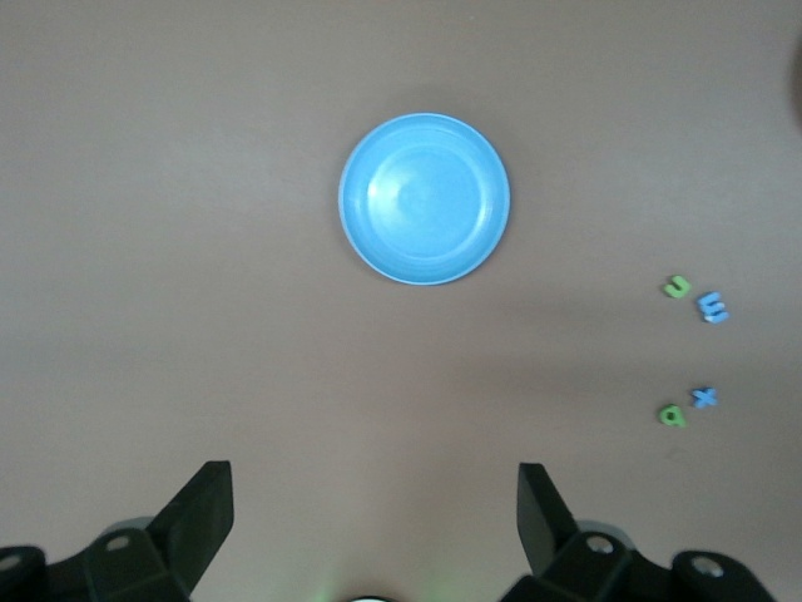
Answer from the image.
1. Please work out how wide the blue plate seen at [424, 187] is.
7.9 in
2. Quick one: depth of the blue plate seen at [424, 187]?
23.2 in
